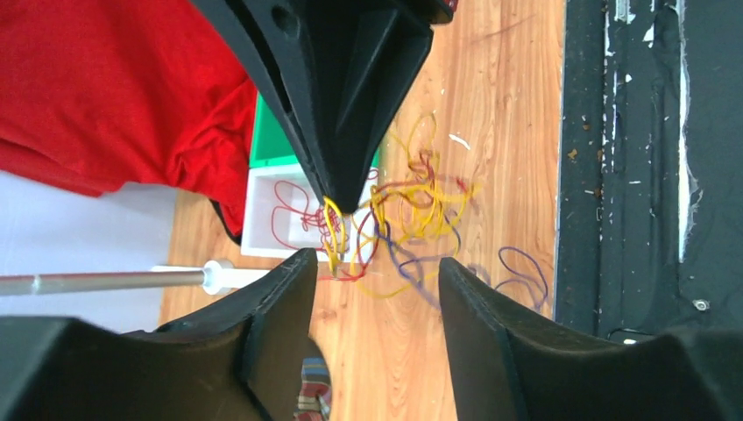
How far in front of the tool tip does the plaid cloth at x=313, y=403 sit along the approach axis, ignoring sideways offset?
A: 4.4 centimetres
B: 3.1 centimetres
A
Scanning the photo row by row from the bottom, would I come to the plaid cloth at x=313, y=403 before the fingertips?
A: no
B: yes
B
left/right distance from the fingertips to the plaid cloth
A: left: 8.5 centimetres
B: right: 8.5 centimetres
A
